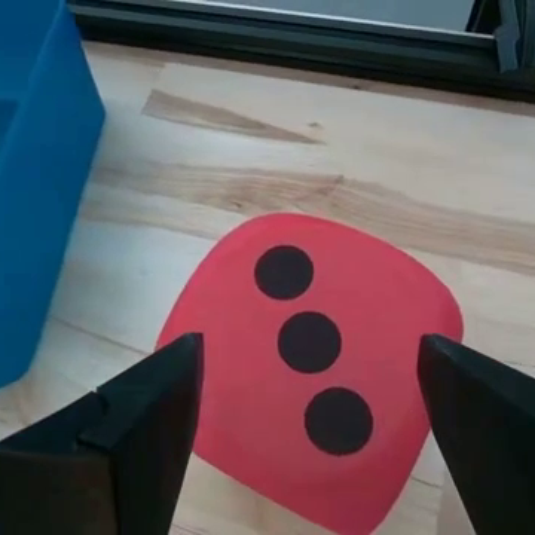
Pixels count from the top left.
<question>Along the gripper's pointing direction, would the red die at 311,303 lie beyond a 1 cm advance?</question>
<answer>Yes.</answer>
